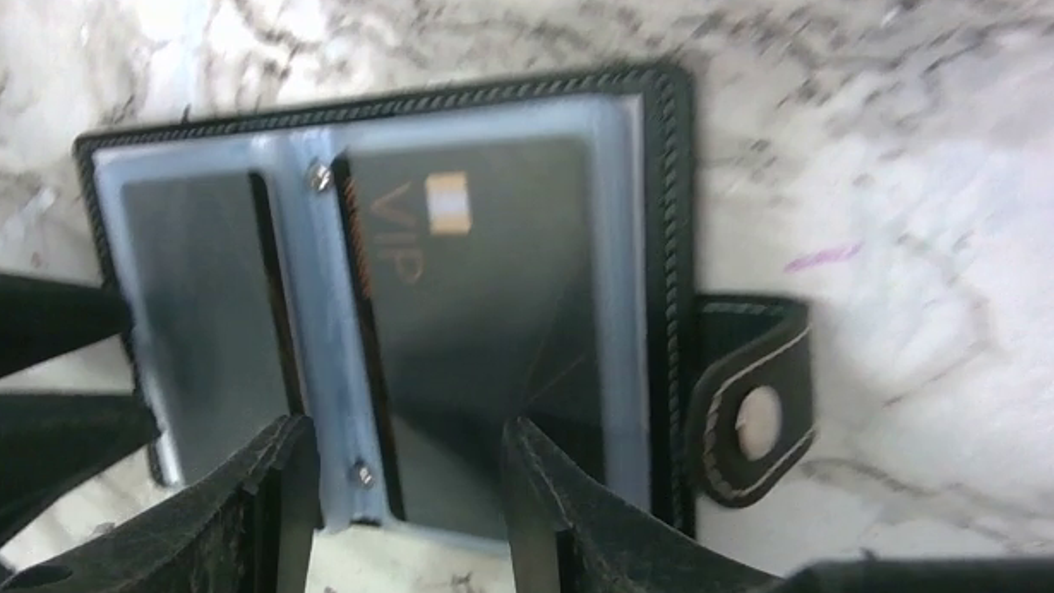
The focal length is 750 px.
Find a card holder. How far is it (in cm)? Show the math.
Position in the image: (396, 264)
Edges: (421, 93), (479, 535)
Apparent size = √((479 - 421)² + (535 - 93)²) = 446 px
Physical size ≈ 9.6 cm
Distance from the camera = focal length × physical size / apparent size = 750 × 9.6 / 446 = 16.1 cm
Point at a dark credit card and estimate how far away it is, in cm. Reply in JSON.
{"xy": [468, 215], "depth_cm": 14.2}
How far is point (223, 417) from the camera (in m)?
0.195
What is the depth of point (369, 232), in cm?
15.5
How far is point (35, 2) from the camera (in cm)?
19.6
